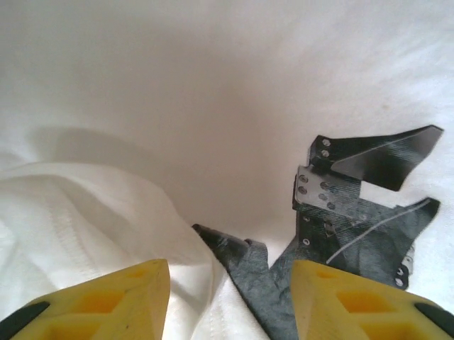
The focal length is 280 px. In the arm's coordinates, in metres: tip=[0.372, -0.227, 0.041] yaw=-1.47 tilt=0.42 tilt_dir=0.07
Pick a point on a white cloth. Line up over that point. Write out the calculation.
White cloth: at (201, 99)
Spot straight below the gripper: (228, 243)
Gap right in the image ~ -0.012 m
Gap up in the image ~ 0.064 m
Image right, in the arm's axes = (cos(yaw), sin(yaw)) = (cos(-1.47), sin(-1.47)) = (0.101, -0.995)
Image up, in the arm's axes = (-sin(yaw), cos(yaw)) = (0.995, 0.101)
Move = gap right * image right + gap up * image up = -0.012 * (0.101, -0.995) + 0.064 * (0.995, 0.101) = (0.062, 0.018) m
Goal = tip + move = (0.372, -0.227) + (0.062, 0.018) = (0.434, -0.209) m
Length of the move = sqrt(0.062**2 + 0.018**2) = 0.065 m
Already lined up (within 0.02 m)? 0.065 >= 0.02, so no
